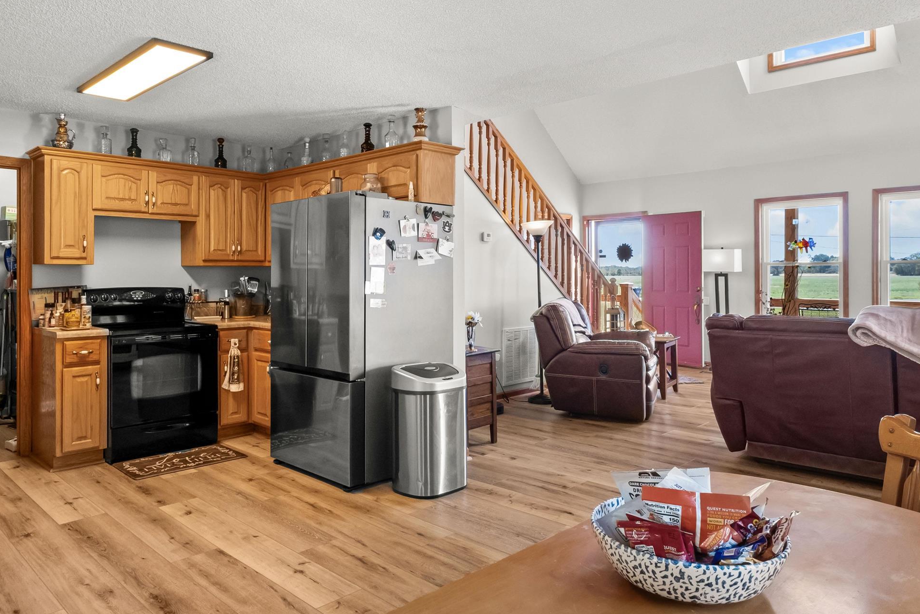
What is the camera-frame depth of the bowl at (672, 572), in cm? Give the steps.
Opposite edges: (591, 515), (781, 570)
Actual span across the line of sight ≈ 33.7 cm
Apparent span = sqrt((781 - 591)^2 + (570 - 515)^2) = 198 px
Focal length ≈ 610 px
Depth = focal length * actual span / apparent span = 610 * 33.7 / 198 = 103.8 cm
